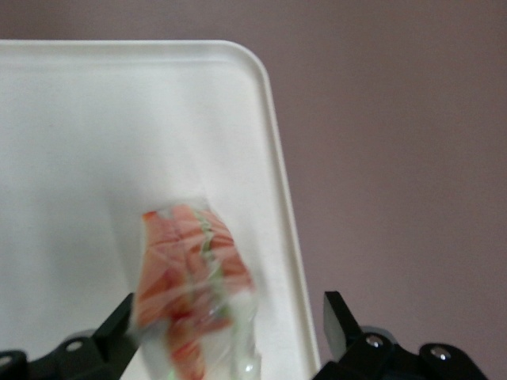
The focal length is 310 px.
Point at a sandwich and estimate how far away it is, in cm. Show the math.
Position in the image: (194, 289)
Endpoints: (137, 290), (255, 290)
Apparent span = 255 - 137 = 118 px
Real span ≈ 5.5 cm
Distance = focal length * real span / apparent span = 310 * 5.5 / 118 = 14.4 cm
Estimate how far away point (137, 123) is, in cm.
22.0
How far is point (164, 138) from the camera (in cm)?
22.3
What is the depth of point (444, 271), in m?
0.272
